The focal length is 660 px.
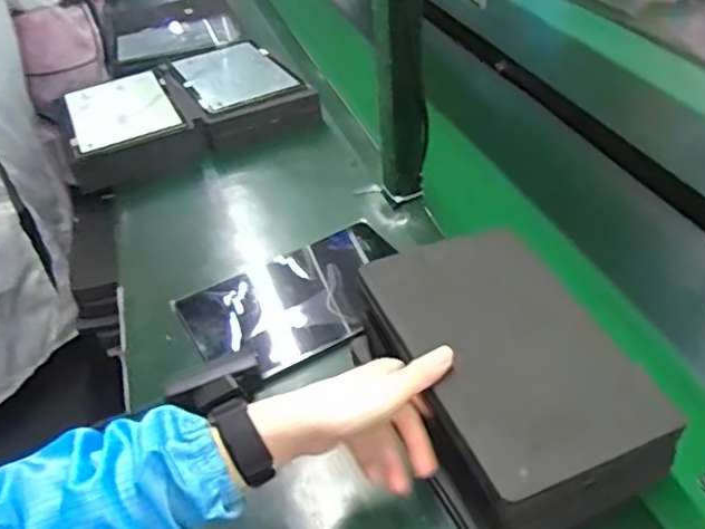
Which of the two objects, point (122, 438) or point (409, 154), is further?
point (409, 154)

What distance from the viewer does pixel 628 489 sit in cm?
49.4

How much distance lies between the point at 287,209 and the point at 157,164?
247mm

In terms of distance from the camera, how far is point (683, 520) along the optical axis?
0.51 meters

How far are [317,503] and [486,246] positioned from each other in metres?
0.27

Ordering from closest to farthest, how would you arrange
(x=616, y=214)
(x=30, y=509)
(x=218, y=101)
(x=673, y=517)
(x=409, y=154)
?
(x=30, y=509) → (x=673, y=517) → (x=409, y=154) → (x=218, y=101) → (x=616, y=214)

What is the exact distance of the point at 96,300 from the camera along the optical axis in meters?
0.89

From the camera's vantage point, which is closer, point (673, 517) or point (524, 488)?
point (524, 488)

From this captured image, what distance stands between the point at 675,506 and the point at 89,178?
875mm

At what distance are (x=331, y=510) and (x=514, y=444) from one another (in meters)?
0.18

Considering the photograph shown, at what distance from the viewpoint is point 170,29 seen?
1.49 m

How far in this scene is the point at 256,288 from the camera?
773mm

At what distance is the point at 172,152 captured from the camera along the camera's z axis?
1025 millimetres

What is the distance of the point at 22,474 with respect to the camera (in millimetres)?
435

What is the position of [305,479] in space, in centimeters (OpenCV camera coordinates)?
(-4.1, 18.4, 57.1)

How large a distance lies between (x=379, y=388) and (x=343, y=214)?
0.42m

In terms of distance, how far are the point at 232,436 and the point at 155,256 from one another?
49.2cm

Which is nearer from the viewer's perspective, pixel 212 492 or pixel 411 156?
pixel 212 492

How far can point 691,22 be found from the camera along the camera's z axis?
155.8 cm

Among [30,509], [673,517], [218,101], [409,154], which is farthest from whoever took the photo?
[218,101]

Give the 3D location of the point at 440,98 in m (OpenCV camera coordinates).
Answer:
(0.227, -0.428, 1.709)

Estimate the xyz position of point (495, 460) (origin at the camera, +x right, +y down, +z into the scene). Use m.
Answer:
(0.098, 0.134, 0.452)

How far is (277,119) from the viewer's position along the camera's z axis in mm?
1071
